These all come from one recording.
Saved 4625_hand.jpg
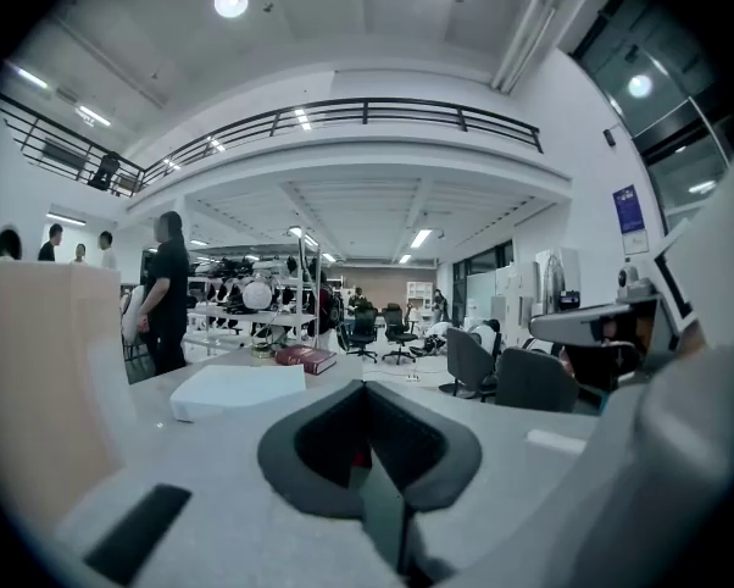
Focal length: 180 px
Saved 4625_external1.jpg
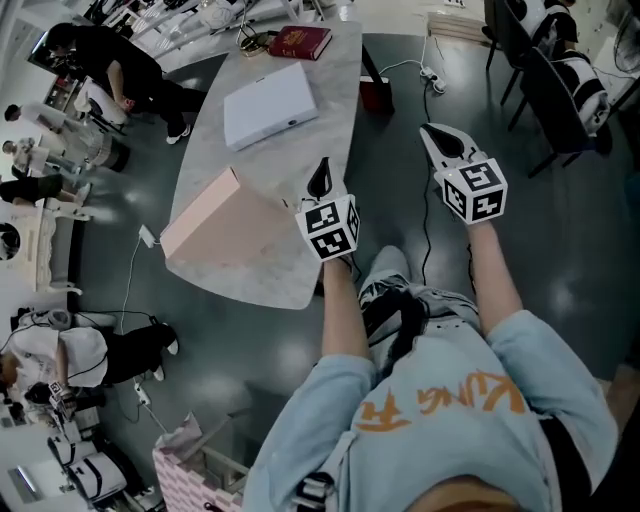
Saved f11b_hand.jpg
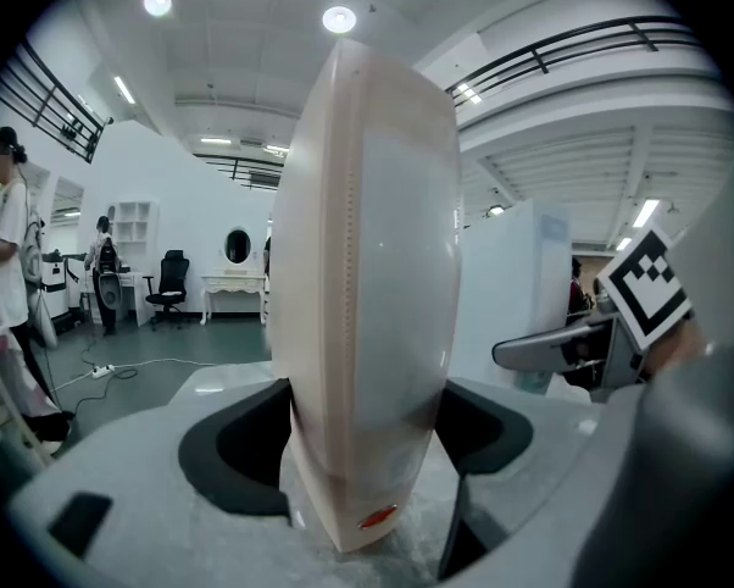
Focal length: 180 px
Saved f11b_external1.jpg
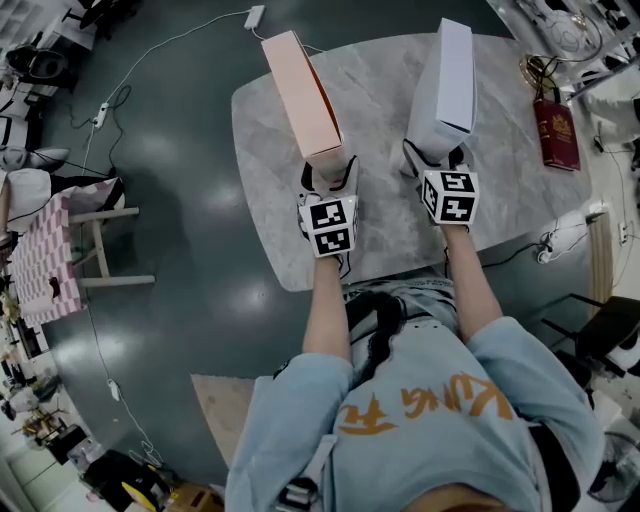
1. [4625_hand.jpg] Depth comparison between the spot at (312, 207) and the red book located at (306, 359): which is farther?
The spot at (312, 207).
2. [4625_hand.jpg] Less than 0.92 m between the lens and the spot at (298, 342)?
No.
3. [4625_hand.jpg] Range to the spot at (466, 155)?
1.54 m.
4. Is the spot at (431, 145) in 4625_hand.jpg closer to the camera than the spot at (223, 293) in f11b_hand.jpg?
Yes.
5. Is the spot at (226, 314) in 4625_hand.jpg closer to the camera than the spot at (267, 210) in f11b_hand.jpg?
Yes.
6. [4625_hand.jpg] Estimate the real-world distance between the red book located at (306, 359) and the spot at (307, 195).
2.82 m.
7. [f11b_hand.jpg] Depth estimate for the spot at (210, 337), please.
1.87 m.
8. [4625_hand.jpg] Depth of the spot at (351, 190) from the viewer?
2.57 m.
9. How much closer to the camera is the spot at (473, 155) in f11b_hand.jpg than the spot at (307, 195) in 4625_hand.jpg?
1.12 m.
